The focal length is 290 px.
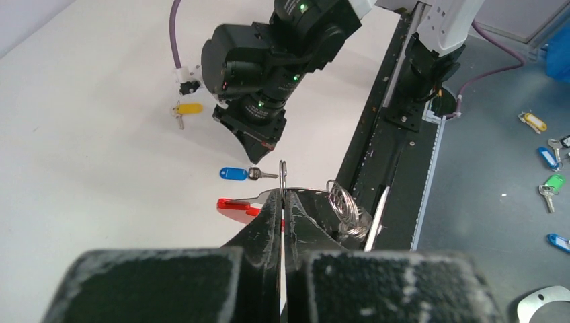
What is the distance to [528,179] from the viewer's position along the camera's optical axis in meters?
0.544

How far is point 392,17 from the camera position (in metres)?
0.730

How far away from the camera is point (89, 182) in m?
0.479

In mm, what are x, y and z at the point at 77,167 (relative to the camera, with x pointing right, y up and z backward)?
(-357, -8, -489)

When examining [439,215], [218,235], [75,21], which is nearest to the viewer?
[218,235]

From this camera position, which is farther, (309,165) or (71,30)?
(71,30)

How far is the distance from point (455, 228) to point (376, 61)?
0.390 metres

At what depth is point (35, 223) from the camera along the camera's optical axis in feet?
1.457

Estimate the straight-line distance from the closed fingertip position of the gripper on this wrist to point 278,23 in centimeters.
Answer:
23.9

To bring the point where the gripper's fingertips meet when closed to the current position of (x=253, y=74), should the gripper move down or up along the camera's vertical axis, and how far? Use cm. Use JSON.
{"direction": "up", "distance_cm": 11.1}

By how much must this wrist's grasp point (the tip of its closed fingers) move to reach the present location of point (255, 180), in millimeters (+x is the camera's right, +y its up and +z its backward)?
(-52, -14, -354)

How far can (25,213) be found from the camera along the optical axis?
0.449 meters

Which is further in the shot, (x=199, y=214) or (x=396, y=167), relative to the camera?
(x=396, y=167)

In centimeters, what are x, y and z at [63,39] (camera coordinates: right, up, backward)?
(-47.5, 26.2, -60.9)

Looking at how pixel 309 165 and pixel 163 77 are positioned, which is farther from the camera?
pixel 163 77

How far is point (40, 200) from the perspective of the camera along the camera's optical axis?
1.507 ft

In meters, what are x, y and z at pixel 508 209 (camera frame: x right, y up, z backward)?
(0.398, -0.084, -0.512)

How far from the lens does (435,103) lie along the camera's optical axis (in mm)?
607

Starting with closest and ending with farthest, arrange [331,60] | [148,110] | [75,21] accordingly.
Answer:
1. [331,60]
2. [148,110]
3. [75,21]

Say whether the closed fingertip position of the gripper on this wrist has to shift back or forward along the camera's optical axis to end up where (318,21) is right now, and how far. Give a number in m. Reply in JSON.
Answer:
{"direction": "forward", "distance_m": 0.126}

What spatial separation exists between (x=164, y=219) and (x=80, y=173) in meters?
0.170

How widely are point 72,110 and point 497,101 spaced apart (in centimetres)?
86.7

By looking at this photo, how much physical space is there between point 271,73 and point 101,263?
311mm

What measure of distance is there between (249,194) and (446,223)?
1.121ft

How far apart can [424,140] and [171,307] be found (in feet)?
1.987

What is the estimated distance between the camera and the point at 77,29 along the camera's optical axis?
2.049 feet

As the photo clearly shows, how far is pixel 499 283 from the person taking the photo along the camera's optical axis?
45.4cm
